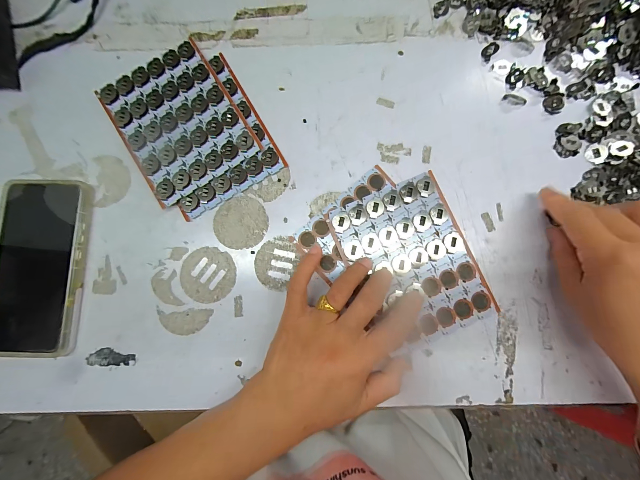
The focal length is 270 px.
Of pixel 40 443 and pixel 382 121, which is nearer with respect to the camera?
pixel 382 121

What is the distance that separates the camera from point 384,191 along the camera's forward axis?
0.271m

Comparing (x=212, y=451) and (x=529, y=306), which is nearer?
(x=212, y=451)

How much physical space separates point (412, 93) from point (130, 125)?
298 millimetres

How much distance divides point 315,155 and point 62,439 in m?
1.447

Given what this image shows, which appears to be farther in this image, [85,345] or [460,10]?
[460,10]

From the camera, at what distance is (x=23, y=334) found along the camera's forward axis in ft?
0.937

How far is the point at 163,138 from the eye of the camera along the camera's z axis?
27.7 centimetres

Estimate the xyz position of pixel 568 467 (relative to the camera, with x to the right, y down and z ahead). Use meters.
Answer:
(0.865, 0.792, 0.943)

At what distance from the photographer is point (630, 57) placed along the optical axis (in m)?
0.287

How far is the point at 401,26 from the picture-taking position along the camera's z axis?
0.302 m

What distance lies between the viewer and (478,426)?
971 mm

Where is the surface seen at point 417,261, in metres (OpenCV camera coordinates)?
(0.093, 0.020, 0.258)

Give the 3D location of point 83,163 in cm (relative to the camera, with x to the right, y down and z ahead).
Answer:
(-24.9, -8.1, 28.5)

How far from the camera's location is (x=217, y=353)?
257mm

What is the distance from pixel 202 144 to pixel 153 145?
5.0 centimetres

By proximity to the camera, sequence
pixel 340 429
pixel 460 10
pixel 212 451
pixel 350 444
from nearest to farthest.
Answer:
pixel 212 451, pixel 350 444, pixel 340 429, pixel 460 10

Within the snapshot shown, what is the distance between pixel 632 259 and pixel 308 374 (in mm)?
237

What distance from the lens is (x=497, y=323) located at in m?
0.258

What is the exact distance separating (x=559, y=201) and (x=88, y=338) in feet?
1.466

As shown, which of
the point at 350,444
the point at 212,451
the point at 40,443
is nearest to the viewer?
the point at 212,451

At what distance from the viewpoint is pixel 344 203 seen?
0.892ft

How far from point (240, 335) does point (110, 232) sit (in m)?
0.170
